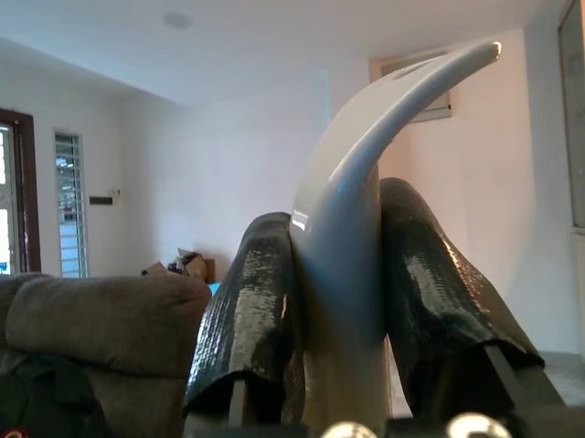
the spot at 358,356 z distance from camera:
82 mm
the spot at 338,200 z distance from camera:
67 mm
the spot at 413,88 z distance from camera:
66 mm
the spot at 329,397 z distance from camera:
82 mm
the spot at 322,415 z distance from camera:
82 mm
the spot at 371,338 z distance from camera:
81 mm
